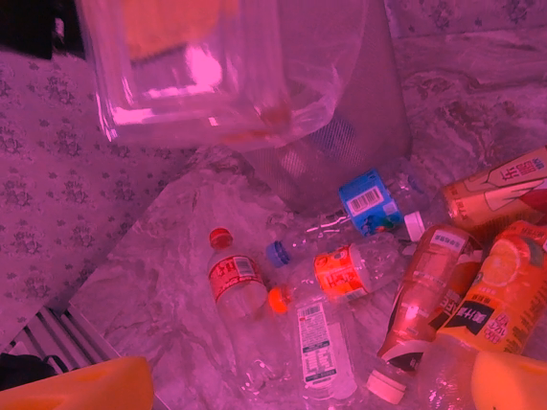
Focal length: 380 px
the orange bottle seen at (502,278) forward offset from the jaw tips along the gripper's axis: 18.6cm
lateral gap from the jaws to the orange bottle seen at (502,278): right 15.8cm
